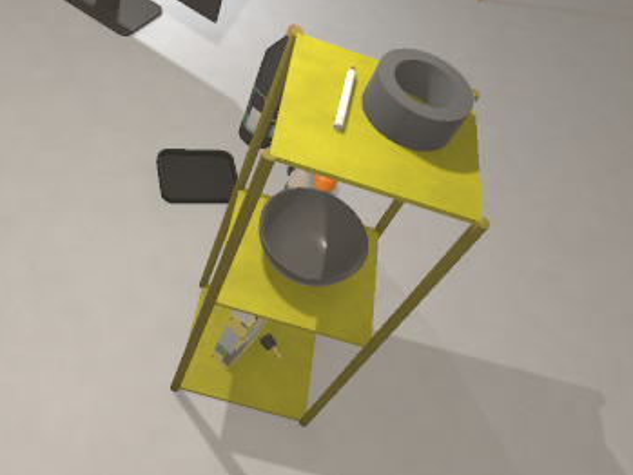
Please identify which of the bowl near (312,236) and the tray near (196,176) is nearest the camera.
The bowl
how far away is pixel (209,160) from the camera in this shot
141.1 cm
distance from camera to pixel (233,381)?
113.2 cm
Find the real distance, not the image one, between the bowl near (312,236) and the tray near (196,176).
48.5 cm
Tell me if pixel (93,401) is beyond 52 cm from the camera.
Yes
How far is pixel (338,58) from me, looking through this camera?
76.4 cm
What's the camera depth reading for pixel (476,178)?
71.8 cm
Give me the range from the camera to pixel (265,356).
118.1 cm
